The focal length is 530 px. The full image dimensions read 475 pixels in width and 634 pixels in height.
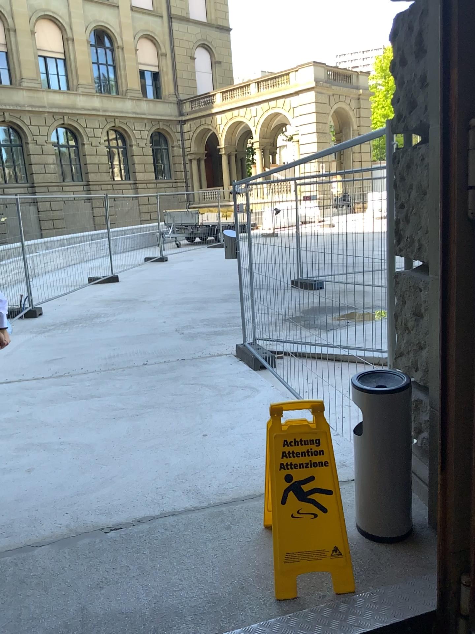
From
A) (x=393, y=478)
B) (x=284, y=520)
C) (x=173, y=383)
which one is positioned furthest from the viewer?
(x=173, y=383)

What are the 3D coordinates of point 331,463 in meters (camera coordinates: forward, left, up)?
(1.88, -0.34, -0.55)

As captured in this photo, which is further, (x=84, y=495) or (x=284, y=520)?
(x=84, y=495)

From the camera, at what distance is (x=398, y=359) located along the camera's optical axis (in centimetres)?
246

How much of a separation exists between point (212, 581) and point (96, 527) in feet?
2.15

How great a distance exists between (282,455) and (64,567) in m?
0.96

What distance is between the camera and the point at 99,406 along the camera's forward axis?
13.9 feet

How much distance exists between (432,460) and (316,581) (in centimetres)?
64

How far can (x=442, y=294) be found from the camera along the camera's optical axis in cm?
142

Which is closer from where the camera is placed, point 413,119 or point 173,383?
point 413,119

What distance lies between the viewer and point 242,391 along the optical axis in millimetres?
4277

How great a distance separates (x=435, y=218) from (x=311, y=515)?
109cm

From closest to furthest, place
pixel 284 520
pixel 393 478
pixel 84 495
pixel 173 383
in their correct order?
pixel 284 520 < pixel 393 478 < pixel 84 495 < pixel 173 383

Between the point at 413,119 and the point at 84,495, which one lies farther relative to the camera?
the point at 84,495

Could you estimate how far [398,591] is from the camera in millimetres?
1778

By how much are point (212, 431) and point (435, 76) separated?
8.23 feet

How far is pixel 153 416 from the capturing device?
3.82m

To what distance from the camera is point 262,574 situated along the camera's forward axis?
6.22 ft

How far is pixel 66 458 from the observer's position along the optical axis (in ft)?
10.2

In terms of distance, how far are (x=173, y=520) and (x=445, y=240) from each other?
1636 millimetres

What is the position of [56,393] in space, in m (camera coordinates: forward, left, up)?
(4.74, 1.62, -0.75)

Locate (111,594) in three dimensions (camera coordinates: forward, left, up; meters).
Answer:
(1.86, 0.44, -1.00)

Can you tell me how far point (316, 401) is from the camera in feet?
6.28
